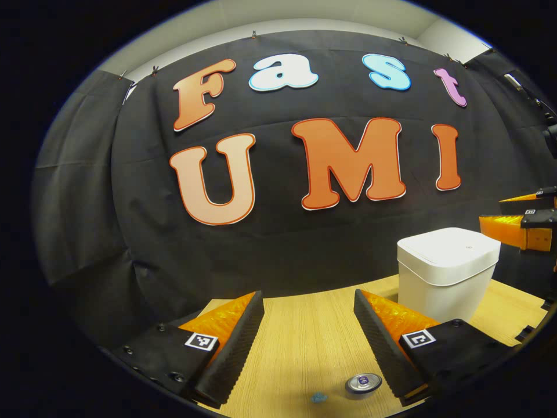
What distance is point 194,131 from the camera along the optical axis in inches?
22.31

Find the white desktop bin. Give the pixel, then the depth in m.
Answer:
(447, 273), 0.190 m

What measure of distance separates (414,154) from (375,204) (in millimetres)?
255

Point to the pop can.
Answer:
[363, 383]

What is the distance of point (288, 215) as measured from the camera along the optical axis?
572 millimetres

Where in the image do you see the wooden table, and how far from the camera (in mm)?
[307,342], 368 mm

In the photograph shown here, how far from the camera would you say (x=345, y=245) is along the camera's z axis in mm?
565

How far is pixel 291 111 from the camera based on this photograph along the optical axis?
0.516 metres

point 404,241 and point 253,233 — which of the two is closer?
point 404,241

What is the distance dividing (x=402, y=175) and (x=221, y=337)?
64.7 cm

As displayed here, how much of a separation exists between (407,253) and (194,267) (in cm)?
68.1

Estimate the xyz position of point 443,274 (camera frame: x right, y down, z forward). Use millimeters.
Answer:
(264, 123, 194)

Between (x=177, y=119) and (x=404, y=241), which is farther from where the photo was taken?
(x=177, y=119)

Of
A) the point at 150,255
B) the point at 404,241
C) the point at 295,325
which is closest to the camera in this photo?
the point at 404,241

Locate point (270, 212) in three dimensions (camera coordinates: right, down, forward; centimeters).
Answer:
(-2.5, 1.1, 57.7)

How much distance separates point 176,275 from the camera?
2.012 feet

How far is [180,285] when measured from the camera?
613 millimetres

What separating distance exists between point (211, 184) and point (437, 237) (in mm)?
660

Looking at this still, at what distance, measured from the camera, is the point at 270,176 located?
0.557 m

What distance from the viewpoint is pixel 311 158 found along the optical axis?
20.76 inches
